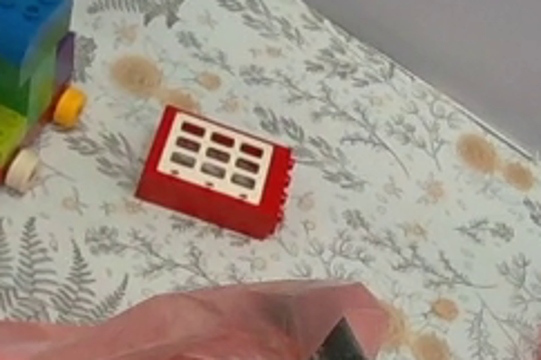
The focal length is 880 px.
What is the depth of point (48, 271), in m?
0.559
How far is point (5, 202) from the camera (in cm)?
57.6
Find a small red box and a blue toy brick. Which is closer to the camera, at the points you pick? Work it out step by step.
Small red box: pixel (209, 171), depth ≈ 60.3 cm
Blue toy brick: pixel (30, 14), depth ≈ 50.5 cm
Comparison: 50.5 < 60.3
Closer to the camera: blue toy brick
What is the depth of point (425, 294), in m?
0.649
